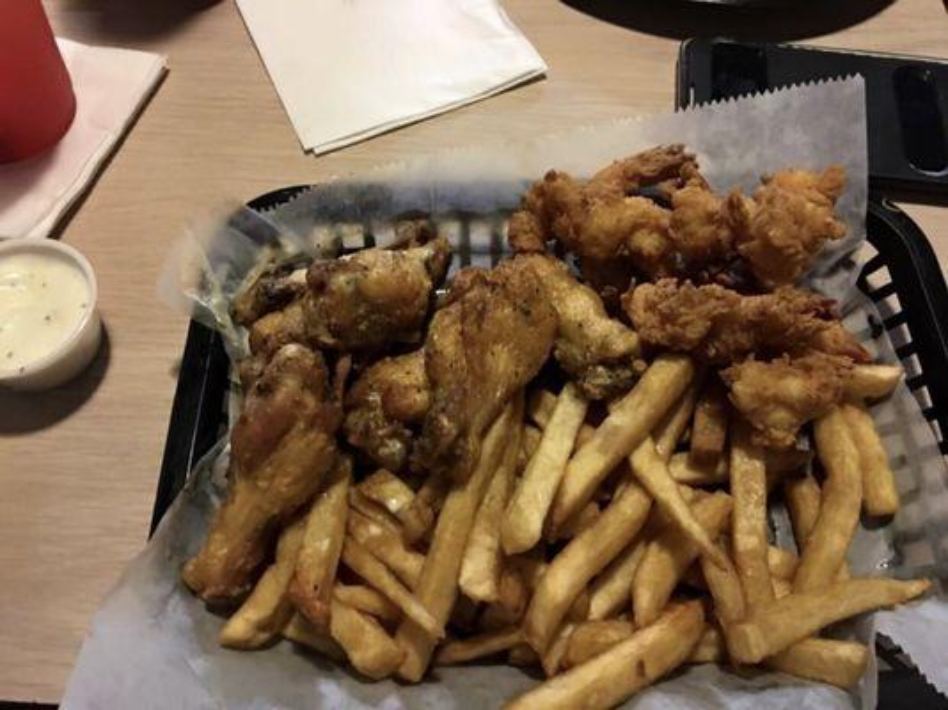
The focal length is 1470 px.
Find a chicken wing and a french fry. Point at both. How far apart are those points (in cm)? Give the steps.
Chicken wing: at (268, 469), depth ≈ 49.4 cm
French fry: at (450, 551), depth ≈ 48.5 cm
Offset in the image plane ≈ 6.6 cm
Depth offset = 49.4 − 48.5 = 0.9 cm
Straight-line distance = √(offset in the image plane² + depth offset²) = √(6.6² + 0.9²) = 6.7 cm
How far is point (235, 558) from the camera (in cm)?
49.6
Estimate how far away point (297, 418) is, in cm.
49.7
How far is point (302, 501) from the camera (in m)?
0.50
